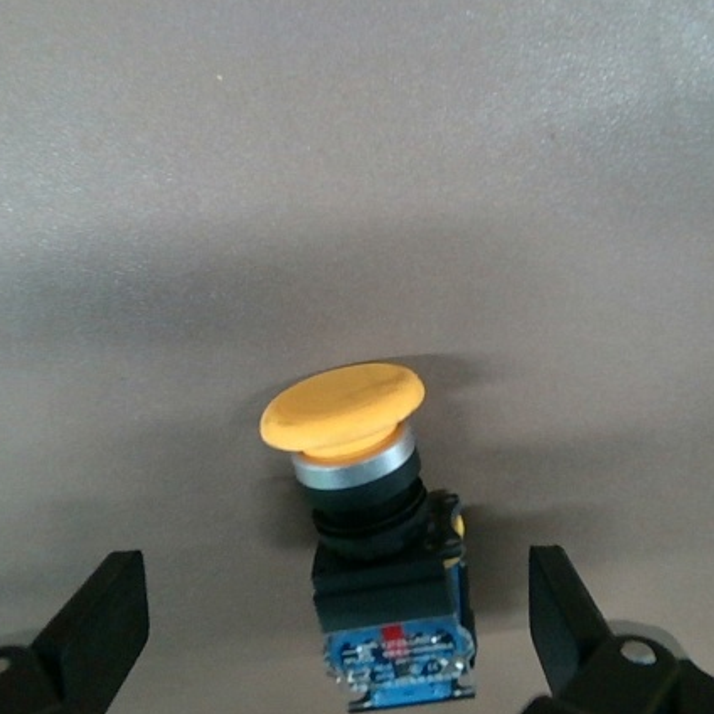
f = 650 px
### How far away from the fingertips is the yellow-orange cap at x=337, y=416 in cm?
4.4 cm

